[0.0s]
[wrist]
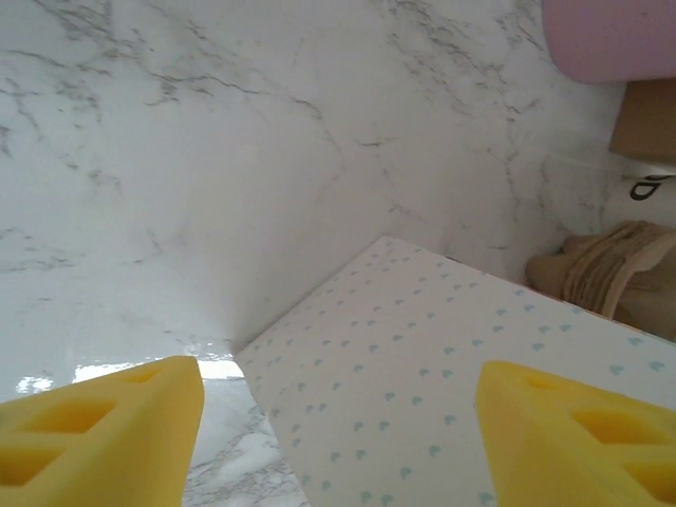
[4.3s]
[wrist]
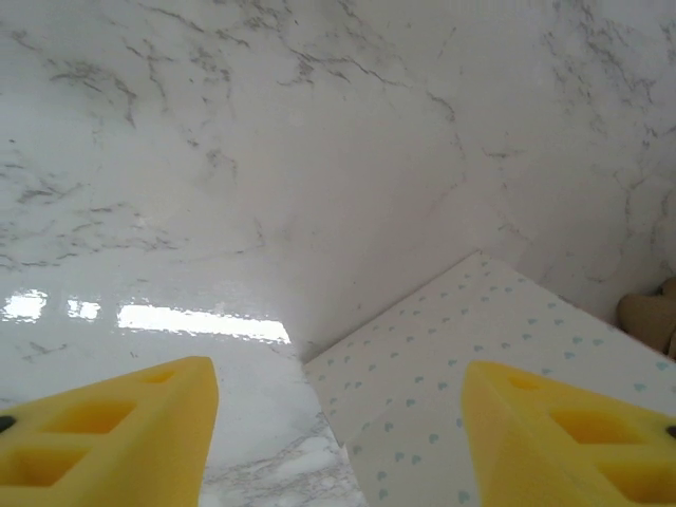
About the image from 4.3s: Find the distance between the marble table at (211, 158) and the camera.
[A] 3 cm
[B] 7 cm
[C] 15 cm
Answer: [C]
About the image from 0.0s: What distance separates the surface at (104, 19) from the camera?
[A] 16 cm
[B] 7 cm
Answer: [A]
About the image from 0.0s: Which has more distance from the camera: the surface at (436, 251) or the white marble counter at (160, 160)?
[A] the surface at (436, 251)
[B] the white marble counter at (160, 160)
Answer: [A]
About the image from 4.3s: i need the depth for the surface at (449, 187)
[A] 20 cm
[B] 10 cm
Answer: [A]
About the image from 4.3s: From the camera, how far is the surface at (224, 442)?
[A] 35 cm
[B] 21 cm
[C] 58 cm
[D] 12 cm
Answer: [B]
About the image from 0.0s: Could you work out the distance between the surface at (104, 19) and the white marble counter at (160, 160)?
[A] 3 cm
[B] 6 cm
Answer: [B]
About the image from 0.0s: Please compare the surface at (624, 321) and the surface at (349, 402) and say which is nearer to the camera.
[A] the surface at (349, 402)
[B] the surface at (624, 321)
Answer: [A]
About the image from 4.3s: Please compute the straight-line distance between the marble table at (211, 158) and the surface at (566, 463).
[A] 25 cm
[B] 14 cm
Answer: [B]
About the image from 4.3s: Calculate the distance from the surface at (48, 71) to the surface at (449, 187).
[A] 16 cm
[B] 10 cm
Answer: [A]
